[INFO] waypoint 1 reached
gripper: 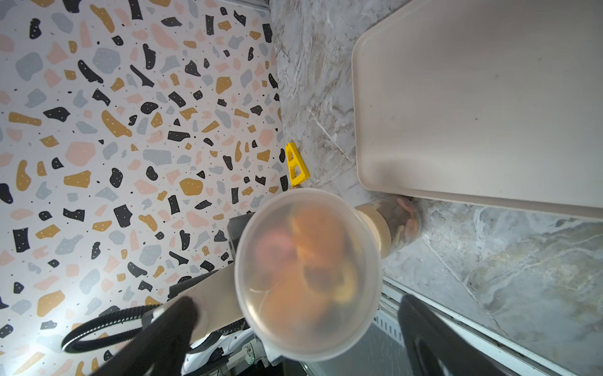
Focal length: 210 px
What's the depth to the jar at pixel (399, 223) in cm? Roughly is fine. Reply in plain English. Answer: Relative to the camera, the jar at pixel (399, 223) sits at a depth of 32 centimeters.
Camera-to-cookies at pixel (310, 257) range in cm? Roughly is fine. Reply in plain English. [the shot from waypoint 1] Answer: Looking through the camera, the cookies at pixel (310, 257) are about 12 centimeters away.
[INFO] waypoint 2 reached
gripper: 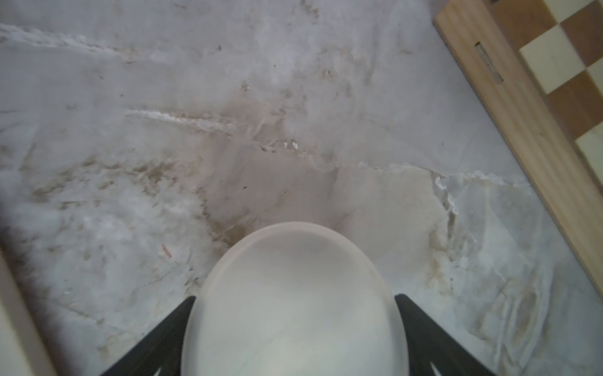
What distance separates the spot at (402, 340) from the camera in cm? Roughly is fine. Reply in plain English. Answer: Along the camera's viewing axis, the spot at (402, 340) is 7 centimeters out.
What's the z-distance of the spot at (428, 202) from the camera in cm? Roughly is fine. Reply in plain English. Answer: Along the camera's viewing axis, the spot at (428, 202) is 13 centimeters out.
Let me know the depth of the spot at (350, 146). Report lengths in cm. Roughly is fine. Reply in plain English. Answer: The distance from the camera to the spot at (350, 146) is 13 centimeters.
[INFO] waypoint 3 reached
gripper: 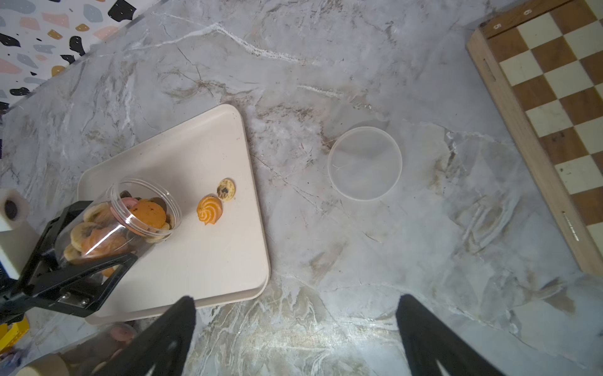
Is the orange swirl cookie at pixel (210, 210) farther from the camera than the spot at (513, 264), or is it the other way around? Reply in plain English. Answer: From the camera's viewpoint, the farther of the orange swirl cookie at pixel (210, 210) and the spot at (513, 264) is the orange swirl cookie at pixel (210, 210).
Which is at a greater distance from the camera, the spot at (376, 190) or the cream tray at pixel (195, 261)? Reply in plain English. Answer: Between the cream tray at pixel (195, 261) and the spot at (376, 190), the one that lies farther from the camera is the cream tray at pixel (195, 261).
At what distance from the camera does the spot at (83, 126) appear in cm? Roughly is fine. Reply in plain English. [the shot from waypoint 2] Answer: The distance from the camera to the spot at (83, 126) is 13 centimeters.
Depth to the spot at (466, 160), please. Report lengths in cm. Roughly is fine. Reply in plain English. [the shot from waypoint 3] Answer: The camera sees the spot at (466, 160) at a depth of 23 centimeters.
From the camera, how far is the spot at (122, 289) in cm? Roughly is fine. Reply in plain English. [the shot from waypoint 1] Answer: In camera coordinates, the spot at (122, 289) has a depth of 60 centimeters.
